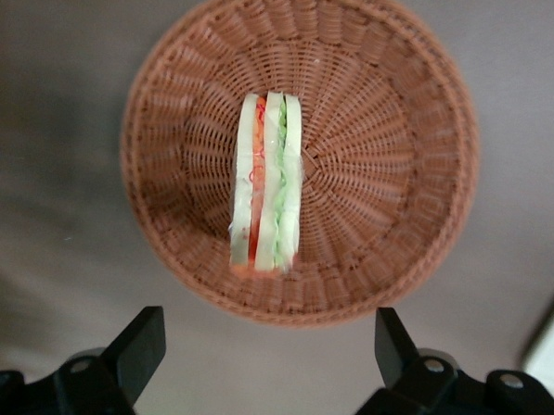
1. Of the two upright gridlines in a rule-of-thirds overlay, which one, right or left, is more distant from the basket at (418, 81)?
Left
2. Of the left or right border of the picture, which does the basket at (418, 81) sit nearer to?
Right
